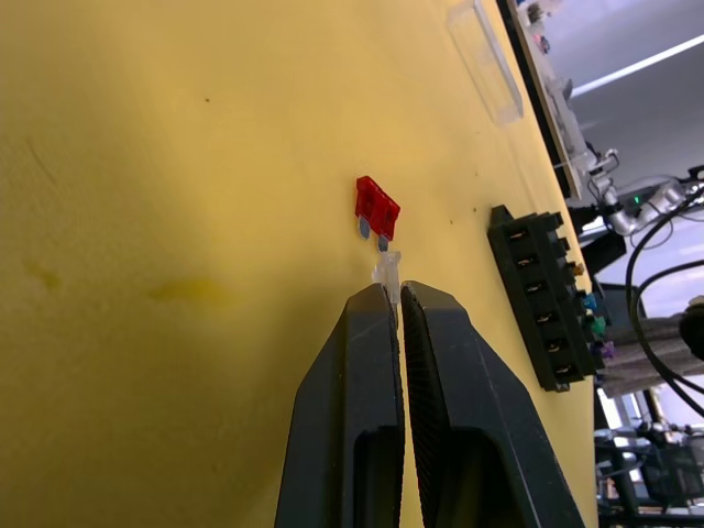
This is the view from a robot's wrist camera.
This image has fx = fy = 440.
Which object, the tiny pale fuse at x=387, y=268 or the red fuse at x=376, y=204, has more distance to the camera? It's the red fuse.
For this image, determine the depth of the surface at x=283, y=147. The depth is 11 cm.
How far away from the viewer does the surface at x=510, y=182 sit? It's about 32 cm away.
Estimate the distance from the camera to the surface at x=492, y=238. That's 23 cm.
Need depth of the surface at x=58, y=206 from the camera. 6 cm or so.
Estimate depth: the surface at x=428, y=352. Its depth is about 7 cm.
